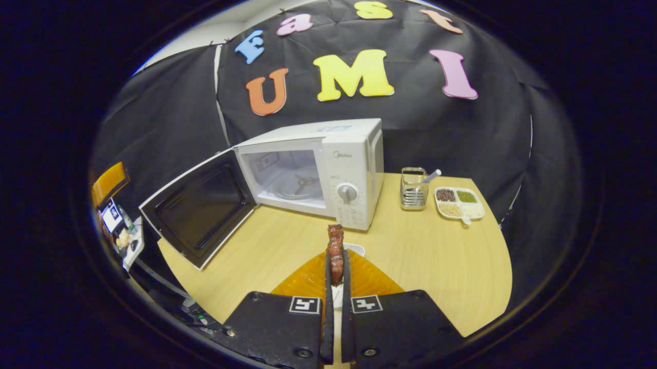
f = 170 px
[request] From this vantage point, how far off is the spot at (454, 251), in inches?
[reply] 10.6 in
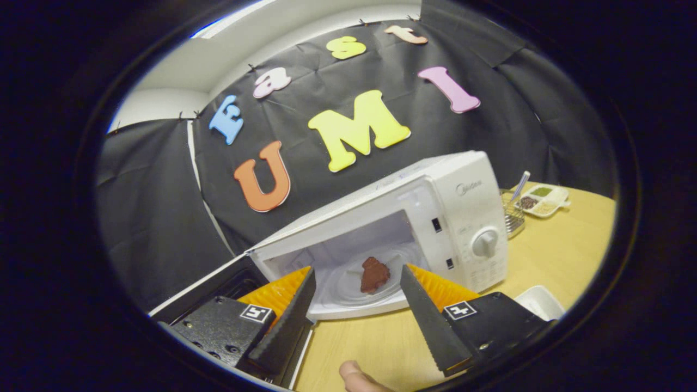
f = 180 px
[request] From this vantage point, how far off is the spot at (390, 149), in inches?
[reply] 23.6 in
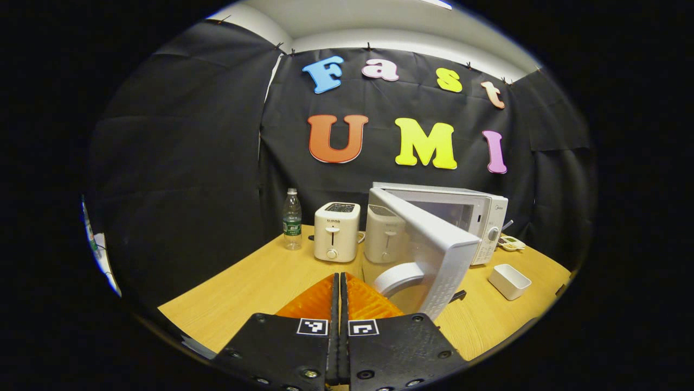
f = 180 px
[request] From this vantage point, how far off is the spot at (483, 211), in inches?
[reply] 14.5 in
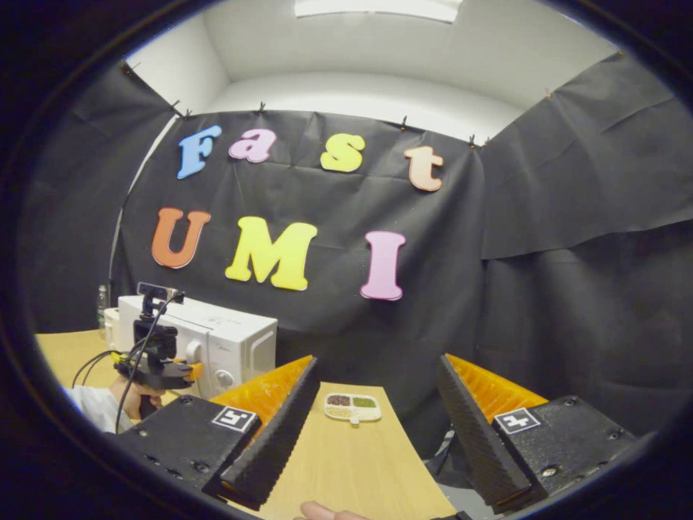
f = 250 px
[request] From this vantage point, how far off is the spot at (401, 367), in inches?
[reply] 33.5 in
